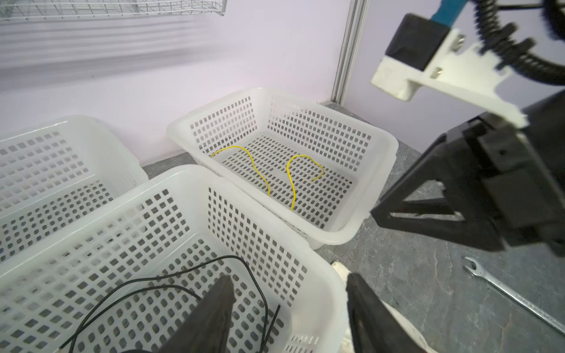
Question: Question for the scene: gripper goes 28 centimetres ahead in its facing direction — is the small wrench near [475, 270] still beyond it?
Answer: no

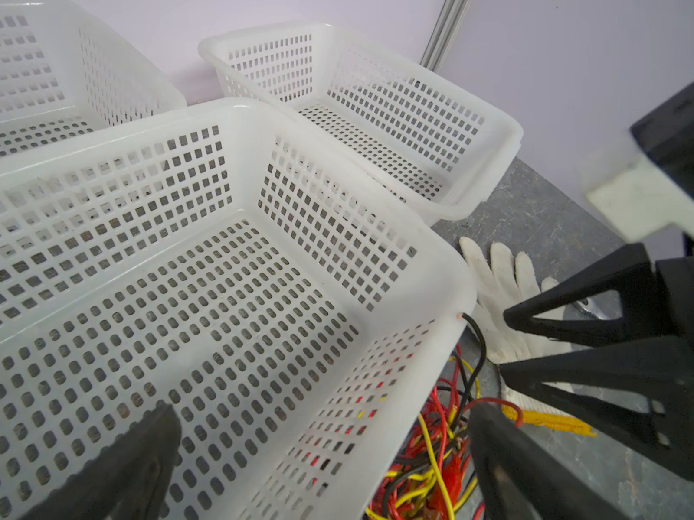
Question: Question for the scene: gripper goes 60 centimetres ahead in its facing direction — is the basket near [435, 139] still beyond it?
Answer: no

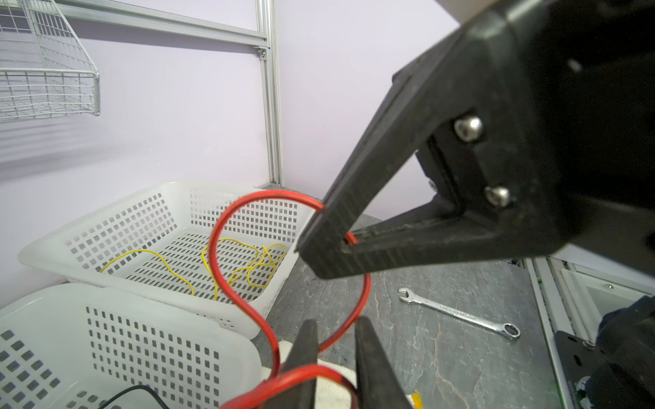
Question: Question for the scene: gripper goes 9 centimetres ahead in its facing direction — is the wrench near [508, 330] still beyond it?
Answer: yes

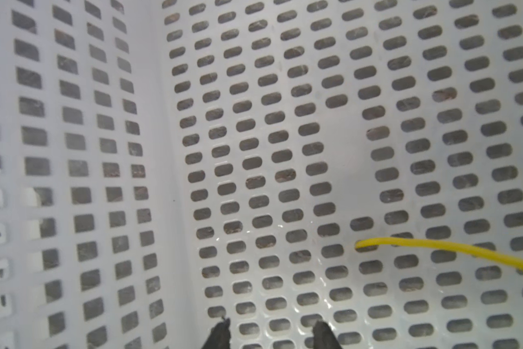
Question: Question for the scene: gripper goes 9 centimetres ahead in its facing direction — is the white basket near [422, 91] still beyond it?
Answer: no

